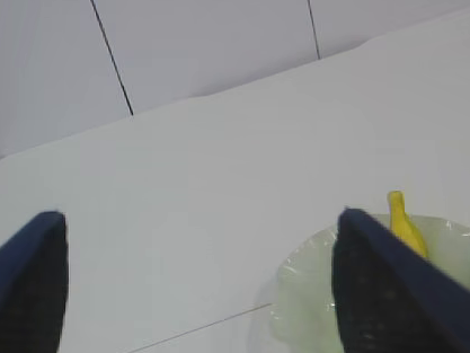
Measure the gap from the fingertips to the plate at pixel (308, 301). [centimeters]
Roughly 44.0 cm
